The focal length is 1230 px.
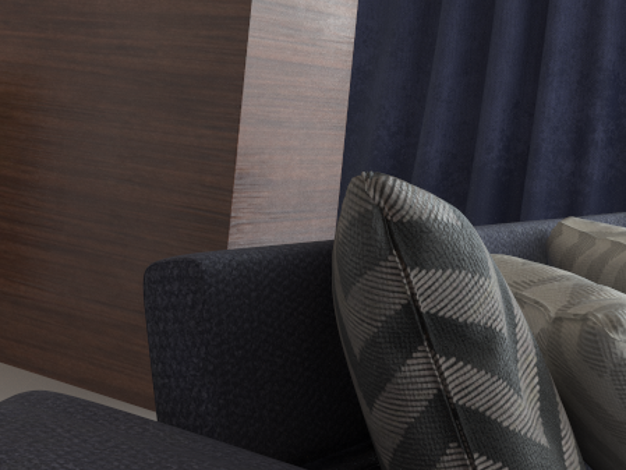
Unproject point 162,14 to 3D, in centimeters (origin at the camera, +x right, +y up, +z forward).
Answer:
(-33, 48, 269)

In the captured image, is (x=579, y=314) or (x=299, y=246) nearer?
(x=579, y=314)

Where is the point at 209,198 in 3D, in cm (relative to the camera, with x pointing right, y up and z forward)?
(-22, 8, 265)

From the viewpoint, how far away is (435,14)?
418 centimetres

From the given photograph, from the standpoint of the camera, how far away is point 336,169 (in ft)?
9.78

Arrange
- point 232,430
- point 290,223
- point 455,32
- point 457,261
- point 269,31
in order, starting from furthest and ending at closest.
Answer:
point 455,32
point 290,223
point 269,31
point 232,430
point 457,261

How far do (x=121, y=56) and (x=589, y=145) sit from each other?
1.72 meters

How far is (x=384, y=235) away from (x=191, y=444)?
201 mm

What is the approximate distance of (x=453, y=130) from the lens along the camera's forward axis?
4.15 metres

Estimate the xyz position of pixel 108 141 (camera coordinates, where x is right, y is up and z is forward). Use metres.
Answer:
(-0.47, 0.21, 2.79)

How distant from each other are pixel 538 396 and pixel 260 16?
1.89m

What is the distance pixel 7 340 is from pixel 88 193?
0.43m

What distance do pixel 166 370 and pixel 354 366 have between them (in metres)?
0.17

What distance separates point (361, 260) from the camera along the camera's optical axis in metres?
0.74

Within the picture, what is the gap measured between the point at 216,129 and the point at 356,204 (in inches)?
75.6

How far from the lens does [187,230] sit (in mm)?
2681

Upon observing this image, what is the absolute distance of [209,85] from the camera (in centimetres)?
263

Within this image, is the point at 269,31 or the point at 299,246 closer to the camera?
the point at 299,246

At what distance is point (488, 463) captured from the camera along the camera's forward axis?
2.49ft

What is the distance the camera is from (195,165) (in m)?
2.66

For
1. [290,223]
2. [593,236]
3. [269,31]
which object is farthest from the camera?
[290,223]

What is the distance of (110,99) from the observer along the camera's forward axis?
9.11 ft

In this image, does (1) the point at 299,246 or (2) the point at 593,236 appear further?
(2) the point at 593,236
